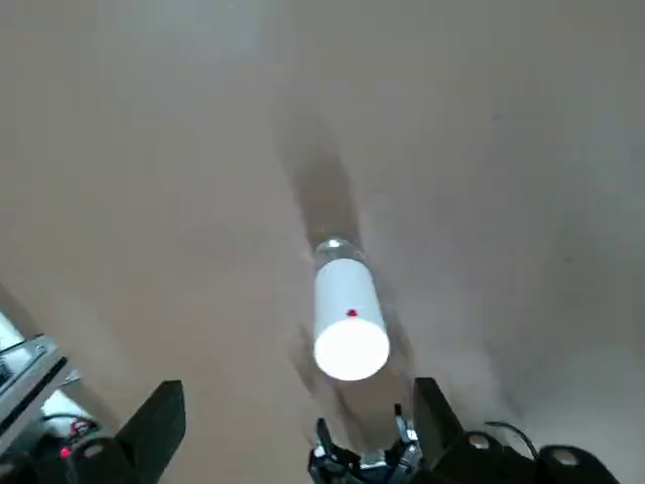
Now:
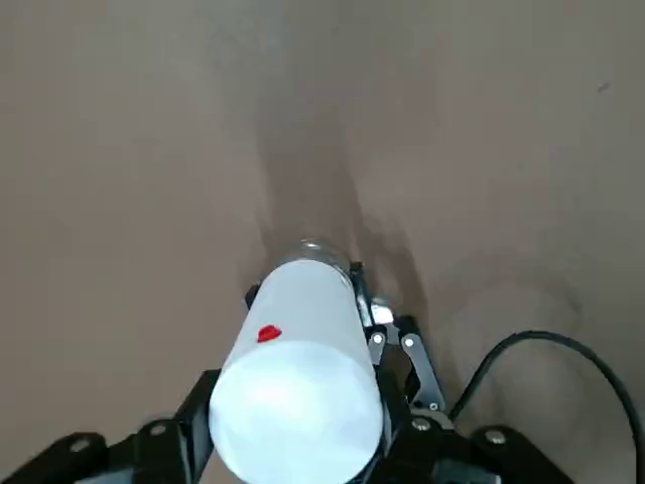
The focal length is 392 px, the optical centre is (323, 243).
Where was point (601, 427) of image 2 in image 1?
[524, 324]
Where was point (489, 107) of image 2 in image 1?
[425, 143]
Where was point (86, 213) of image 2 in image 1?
[174, 250]
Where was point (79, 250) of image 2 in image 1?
[173, 274]
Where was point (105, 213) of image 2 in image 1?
[187, 248]
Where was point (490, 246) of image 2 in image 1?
[439, 228]
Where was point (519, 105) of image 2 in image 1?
[444, 139]
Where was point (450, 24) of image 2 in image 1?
[393, 97]
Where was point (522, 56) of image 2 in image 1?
[441, 109]
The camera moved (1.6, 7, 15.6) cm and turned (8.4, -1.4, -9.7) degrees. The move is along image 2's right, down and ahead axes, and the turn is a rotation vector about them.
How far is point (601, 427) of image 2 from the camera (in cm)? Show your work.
In image 1: (524, 324)
Lens distortion: small
Without the rotation = (524, 324) rotated by (-8.4, 1.4, 9.7) degrees = (524, 424)
Disparity in x = 524 - 601 = -77 px
Pixels from centre = 524 - 323 = 201 px
Depth = (focal length × move right - pixels from centre × move ahead) / disparity = (392 × 1.6 - 201 × 15.6) / (-77) = (627.2 - 3135.6) / (-77) = -2508.4 / (-77) = 32.6 cm
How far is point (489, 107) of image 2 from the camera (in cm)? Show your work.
In image 1: (425, 143)
Lens distortion: small
Without the rotation = (425, 143) rotated by (-8.4, 1.4, 9.7) degrees = (443, 221)
Disparity in y = 221 - 107 = 114 px
Pixels from centre = 221 - 243 = -22 px
Depth = (focal length × move down - pixels from centre × move ahead) / disparity = (392 × 7 - (-22) × 15.6) / 114 = (2744 - (-343.2)) / 114 = 3087.2 / 114 = 27.1 cm
